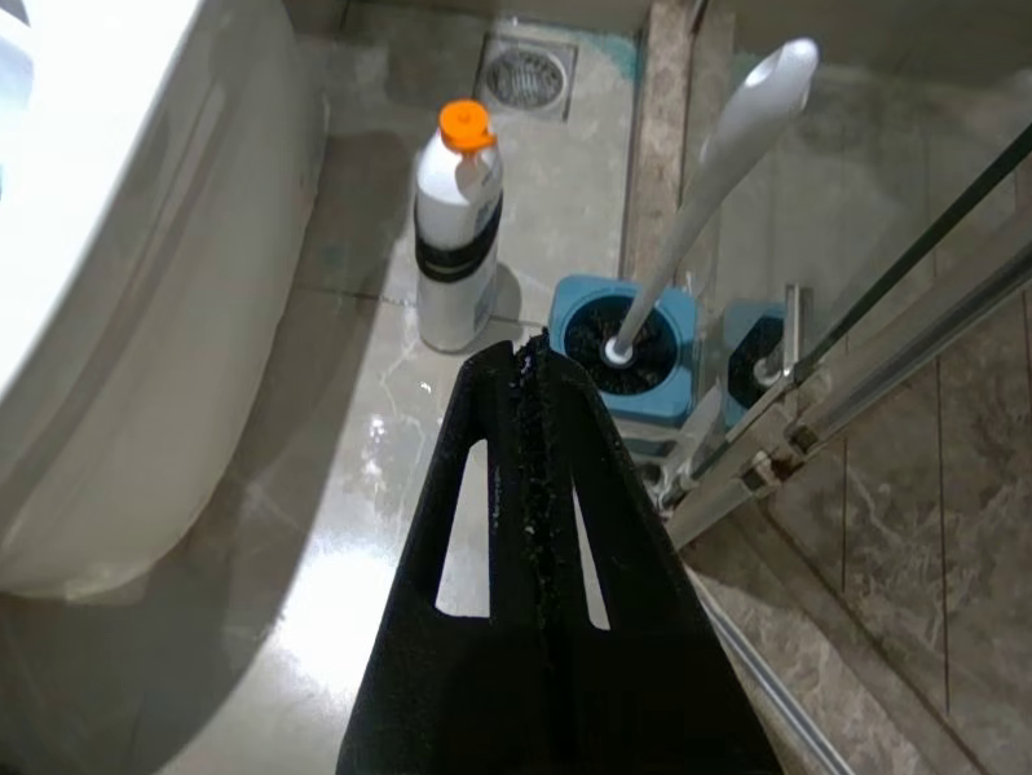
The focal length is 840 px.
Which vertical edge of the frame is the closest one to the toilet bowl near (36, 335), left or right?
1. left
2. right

1

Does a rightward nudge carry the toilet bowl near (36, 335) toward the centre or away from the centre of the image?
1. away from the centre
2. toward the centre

2

